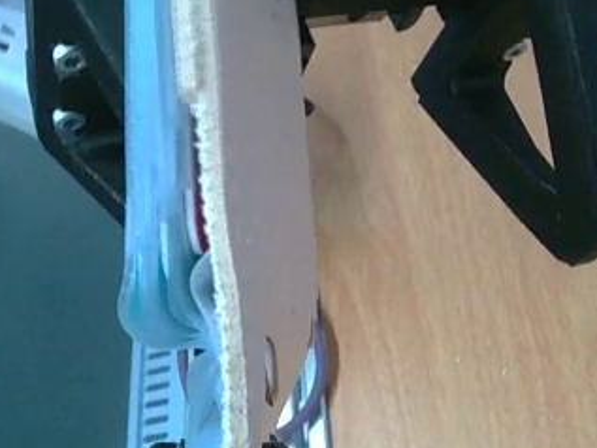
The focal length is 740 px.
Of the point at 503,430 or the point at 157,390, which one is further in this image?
the point at 157,390

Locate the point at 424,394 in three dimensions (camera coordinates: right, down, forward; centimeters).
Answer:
(6.6, 9.0, 40.2)

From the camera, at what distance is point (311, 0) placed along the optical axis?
17.5 cm

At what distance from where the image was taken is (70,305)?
1.771 feet

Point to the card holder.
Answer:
(247, 149)

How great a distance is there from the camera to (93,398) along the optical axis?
1.606 ft

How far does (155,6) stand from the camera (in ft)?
0.342

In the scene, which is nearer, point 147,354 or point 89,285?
point 147,354

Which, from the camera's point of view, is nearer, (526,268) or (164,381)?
(526,268)

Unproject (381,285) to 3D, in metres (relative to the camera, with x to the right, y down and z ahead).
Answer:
(0.048, 0.036, 0.445)

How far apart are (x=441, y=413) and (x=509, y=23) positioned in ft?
0.843

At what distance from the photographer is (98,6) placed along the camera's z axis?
0.121 meters

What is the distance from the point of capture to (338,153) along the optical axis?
50.8 centimetres

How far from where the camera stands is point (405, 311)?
43.0cm

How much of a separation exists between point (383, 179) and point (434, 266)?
73 millimetres

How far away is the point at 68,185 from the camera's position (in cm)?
61.0
